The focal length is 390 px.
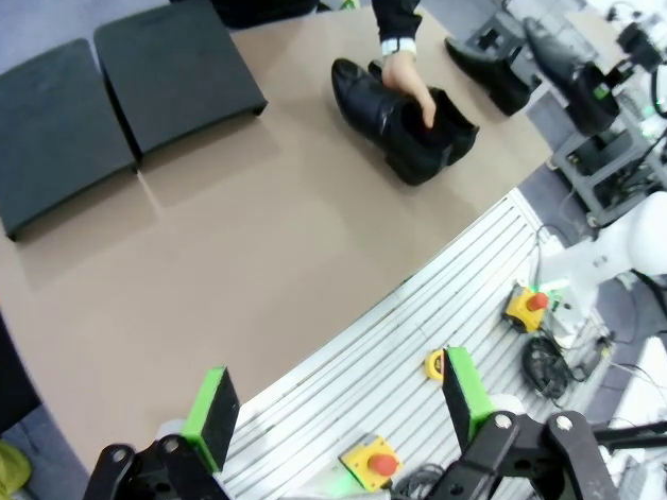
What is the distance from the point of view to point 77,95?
43.4 cm

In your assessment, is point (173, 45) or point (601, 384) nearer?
point (173, 45)

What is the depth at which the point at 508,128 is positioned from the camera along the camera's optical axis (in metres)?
0.867

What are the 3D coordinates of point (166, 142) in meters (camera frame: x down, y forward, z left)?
(-0.152, 0.496, 0.235)

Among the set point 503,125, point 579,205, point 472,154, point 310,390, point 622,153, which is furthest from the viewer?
point 579,205

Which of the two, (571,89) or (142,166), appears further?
(571,89)

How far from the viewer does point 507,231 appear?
36.16 inches

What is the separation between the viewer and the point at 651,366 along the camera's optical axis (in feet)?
2.651

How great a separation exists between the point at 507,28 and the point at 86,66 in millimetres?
2460

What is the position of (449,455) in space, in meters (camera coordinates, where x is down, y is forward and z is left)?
(0.406, 0.666, -0.230)

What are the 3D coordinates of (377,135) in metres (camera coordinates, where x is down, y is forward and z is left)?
(-0.183, 0.598, -0.070)

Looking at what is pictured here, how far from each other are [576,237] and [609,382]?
3.184ft

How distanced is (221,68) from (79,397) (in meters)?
0.519

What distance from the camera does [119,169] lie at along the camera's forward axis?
457 mm

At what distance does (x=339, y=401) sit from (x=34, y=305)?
0.515 meters

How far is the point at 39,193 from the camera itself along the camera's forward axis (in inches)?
15.74

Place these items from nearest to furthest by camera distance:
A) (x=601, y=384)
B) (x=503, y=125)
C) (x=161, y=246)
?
(x=161, y=246), (x=503, y=125), (x=601, y=384)

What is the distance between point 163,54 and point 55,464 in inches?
55.46

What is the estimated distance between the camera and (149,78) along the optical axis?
1.605ft

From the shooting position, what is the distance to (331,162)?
646 mm

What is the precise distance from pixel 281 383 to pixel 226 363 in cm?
17.4

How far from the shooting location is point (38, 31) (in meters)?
1.383

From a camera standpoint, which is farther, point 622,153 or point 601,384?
point 622,153
